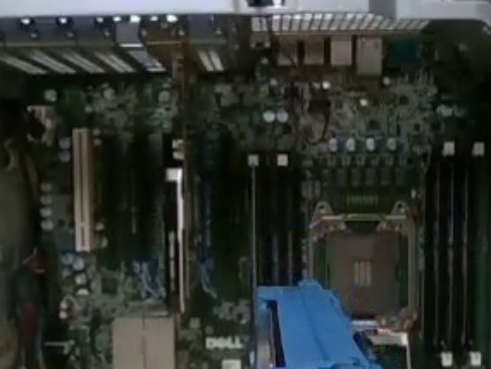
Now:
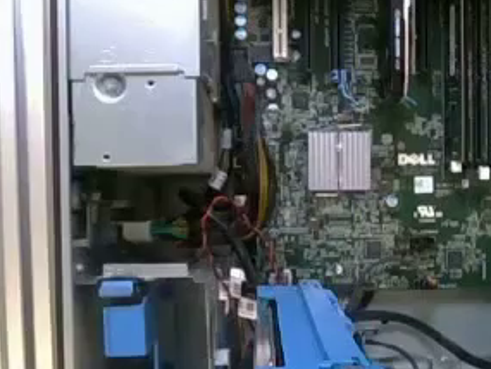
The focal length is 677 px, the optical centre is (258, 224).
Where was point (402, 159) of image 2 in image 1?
[210, 343]
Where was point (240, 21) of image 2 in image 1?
[46, 212]
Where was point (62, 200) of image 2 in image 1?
out of view
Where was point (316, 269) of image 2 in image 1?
out of view
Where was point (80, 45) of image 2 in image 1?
out of view
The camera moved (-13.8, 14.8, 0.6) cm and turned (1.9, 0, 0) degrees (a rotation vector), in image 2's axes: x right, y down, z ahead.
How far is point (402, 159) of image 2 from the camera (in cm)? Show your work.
Same point in image 1: (210, 343)
Lens distortion: small
Without the rotation = (210, 343) rotated by (-1.9, 0, 0) degrees = (210, 366)
Disparity in y = 366 - 159 = 207 px
Pixels from centre = 366 - 224 = 142 px
Depth = (focal length * move down - pixels from centre * move ahead) / disparity = (677 * 14.8 - 142 * 0.6) / 207 = (10019.6 - 85.2) / 207 = 9934.4 / 207 = 48.0 cm
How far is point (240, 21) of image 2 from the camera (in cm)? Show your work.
Same point in image 1: (46, 212)
Lens distortion: small
Without the rotation = (46, 212) rotated by (-1.9, 0, 0) degrees = (46, 234)
Disparity in y = 234 - 21 = 213 px
Pixels from centre = 234 - 224 = 10 px
Depth = (focal length * move down - pixels from centre * move ahead) / disparity = (677 * 14.8 - 10 * 0.6) / 213 = (10019.6 - 6) / 213 = 10013.6 / 213 = 47.0 cm
